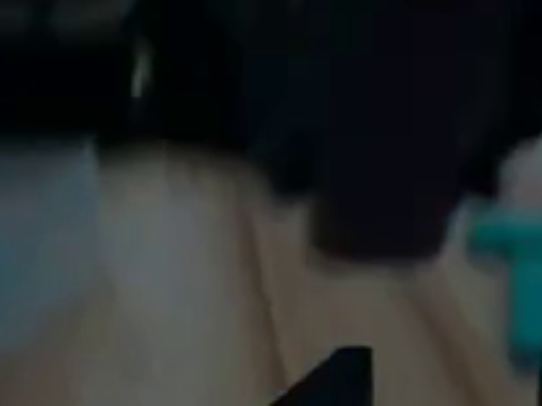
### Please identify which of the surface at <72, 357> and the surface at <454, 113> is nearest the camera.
The surface at <454, 113>.

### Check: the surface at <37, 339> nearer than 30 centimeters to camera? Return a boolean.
False

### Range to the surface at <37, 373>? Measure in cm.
42.1 centimeters.

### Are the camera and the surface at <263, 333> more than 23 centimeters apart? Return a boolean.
True

